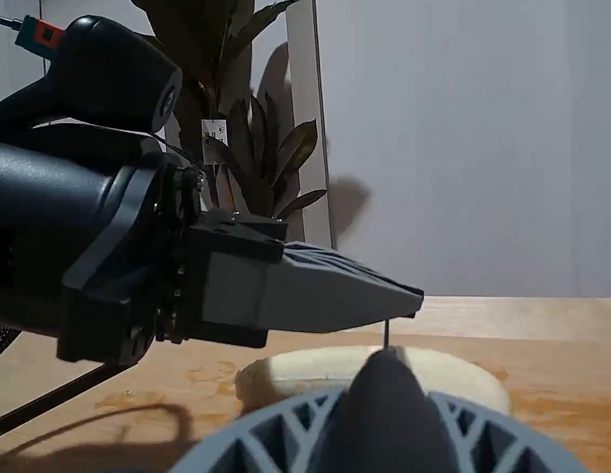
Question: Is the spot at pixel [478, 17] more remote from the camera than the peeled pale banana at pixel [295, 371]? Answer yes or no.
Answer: Yes.

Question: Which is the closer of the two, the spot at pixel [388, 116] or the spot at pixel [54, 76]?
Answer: The spot at pixel [54, 76].

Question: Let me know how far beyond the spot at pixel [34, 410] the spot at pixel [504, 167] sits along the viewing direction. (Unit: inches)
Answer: 46.8 inches.

